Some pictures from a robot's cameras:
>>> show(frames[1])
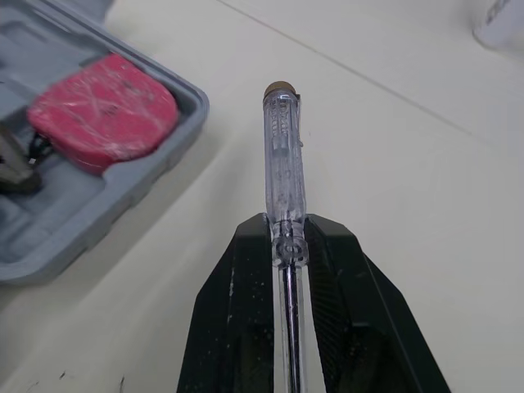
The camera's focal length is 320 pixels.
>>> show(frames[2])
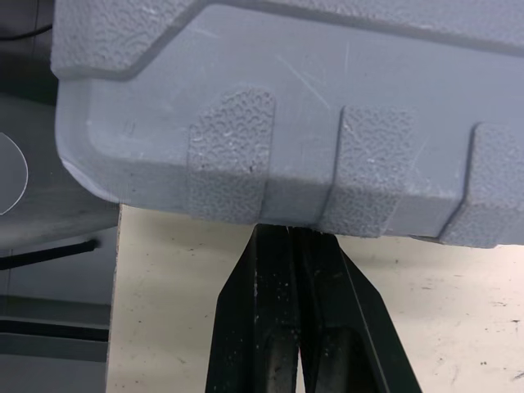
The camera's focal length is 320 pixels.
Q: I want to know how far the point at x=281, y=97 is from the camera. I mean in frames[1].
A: 11.6 cm
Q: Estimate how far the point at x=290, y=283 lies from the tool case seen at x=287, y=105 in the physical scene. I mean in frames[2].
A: 3.4 cm
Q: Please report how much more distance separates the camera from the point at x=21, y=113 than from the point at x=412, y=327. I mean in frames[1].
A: 8.6 cm
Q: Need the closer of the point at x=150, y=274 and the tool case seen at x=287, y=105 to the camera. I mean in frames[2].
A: the tool case seen at x=287, y=105
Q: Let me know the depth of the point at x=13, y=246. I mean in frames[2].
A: 21.5 cm
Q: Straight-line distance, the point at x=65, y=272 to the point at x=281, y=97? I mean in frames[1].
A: 11.1 cm
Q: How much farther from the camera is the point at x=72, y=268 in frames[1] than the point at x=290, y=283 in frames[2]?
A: 6.8 cm
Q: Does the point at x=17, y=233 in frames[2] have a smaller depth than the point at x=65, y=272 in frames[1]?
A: nope
